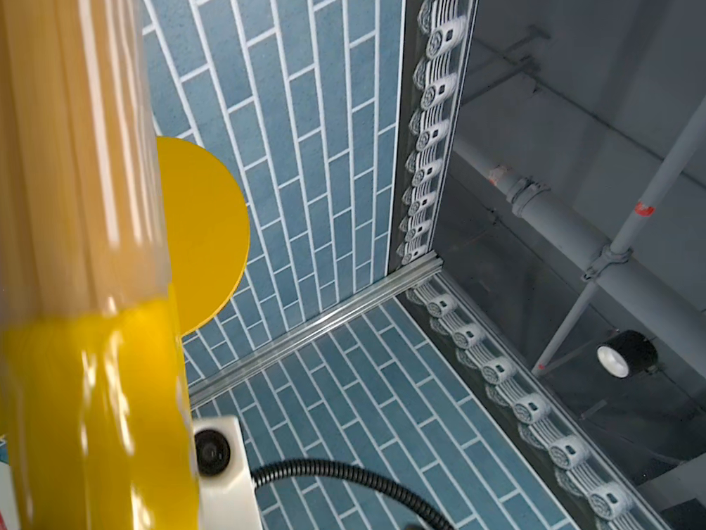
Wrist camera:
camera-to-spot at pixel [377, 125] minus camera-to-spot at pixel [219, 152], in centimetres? The spot at pixel [377, 125] sits deeper in the scene than the spot at pixel [219, 152], by 14.3 centimeters.
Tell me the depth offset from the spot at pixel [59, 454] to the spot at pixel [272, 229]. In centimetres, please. The spot at pixel [272, 229] sits deeper in the scene than the spot at pixel [59, 454], by 68.8 centimeters.
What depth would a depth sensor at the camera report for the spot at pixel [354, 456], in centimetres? Seen from the camera, the spot at pixel [354, 456] lies at a depth of 90.9 centimeters.
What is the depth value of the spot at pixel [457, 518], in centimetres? Looking through the camera, the spot at pixel [457, 518] is about 86.1 centimeters away.
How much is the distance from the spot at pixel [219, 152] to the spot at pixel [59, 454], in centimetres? Going straight from the spot at pixel [219, 152] to the spot at pixel [59, 454] covers 55.7 centimeters.
